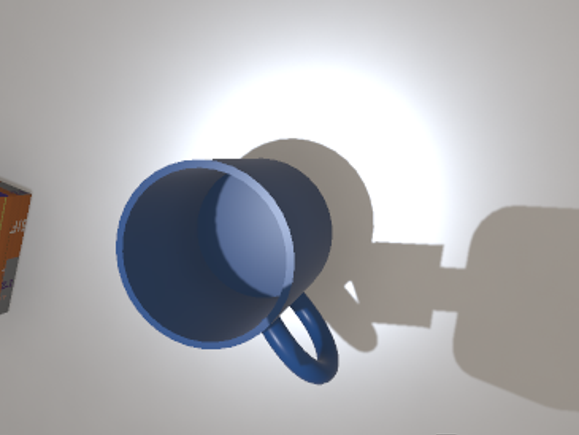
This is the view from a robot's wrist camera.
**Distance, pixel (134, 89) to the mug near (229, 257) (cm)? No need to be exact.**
10 cm.

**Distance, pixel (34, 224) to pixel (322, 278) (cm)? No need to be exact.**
17 cm.

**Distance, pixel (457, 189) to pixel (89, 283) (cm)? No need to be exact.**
21 cm.

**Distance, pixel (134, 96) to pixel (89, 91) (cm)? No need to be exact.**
3 cm.

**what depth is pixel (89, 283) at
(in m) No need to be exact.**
0.32 m.

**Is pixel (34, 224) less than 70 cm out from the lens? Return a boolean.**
True

